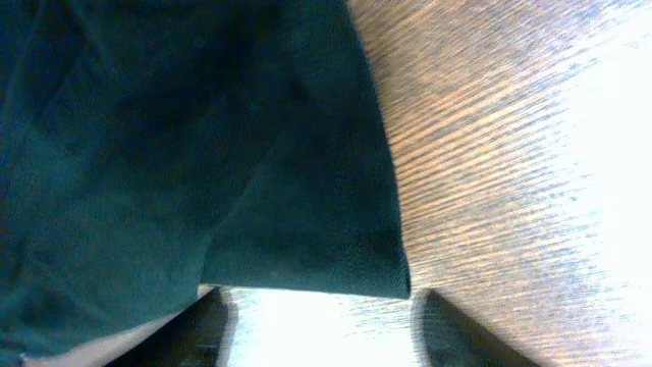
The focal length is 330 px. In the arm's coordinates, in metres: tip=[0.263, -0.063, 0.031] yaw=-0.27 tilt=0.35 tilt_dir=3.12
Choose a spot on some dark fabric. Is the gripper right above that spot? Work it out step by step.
Dark fabric: at (196, 159)
Where the gripper would land: (355, 229)
Error right in the image ≈ -0.067 m
Error up in the image ≈ 0.020 m
Image right, in the arm's axes = (cos(yaw), sin(yaw)) = (cos(-0.27), sin(-0.27)) = (0.964, -0.267)
Image up, in the arm's axes = (-sin(yaw), cos(yaw)) = (0.267, 0.964)
Move = error right × image right + error up × image up = -0.067 × (0.964, -0.267) + 0.020 × (0.267, 0.964) = (-0.059, 0.037) m
New position = tip + move = (0.263, -0.063) + (-0.059, 0.037) = (0.204, -0.026) m
Length of the move = √((-0.059)² + 0.037²) = 0.070 m
Lined up (within 0.02 m)? 0.070 ≥ 0.02, so no
